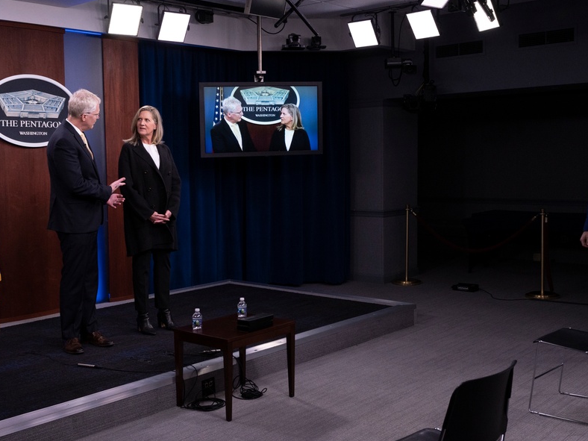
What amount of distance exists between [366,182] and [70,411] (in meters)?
5.33

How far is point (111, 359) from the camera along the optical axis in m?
4.69

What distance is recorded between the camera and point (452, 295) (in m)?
7.61

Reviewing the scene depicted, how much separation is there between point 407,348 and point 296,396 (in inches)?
56.0

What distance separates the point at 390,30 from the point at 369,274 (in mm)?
2803

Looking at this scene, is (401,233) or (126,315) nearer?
(126,315)

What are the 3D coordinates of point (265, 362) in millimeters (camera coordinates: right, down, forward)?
(-194, 959, 4852)

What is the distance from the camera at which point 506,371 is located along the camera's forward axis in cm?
246

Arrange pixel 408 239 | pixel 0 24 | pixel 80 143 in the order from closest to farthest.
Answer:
pixel 80 143
pixel 0 24
pixel 408 239

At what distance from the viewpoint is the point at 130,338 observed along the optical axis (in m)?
5.23

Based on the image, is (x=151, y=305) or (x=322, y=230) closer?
(x=151, y=305)

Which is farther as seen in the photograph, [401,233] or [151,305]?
[401,233]

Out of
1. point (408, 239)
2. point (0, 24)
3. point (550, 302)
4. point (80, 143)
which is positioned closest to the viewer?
point (80, 143)

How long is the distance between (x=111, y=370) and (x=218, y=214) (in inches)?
141

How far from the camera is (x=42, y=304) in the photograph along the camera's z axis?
6356 mm

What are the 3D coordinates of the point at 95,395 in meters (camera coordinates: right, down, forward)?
(-1.10, 0.96, 3.99)

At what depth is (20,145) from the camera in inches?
240

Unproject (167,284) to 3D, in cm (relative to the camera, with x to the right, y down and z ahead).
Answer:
(-95, 48, 541)

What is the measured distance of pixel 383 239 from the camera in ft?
27.4

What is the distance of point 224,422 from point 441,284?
476cm

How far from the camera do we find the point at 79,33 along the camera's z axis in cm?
660

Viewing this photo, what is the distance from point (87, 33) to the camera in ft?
21.7

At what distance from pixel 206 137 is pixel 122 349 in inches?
117
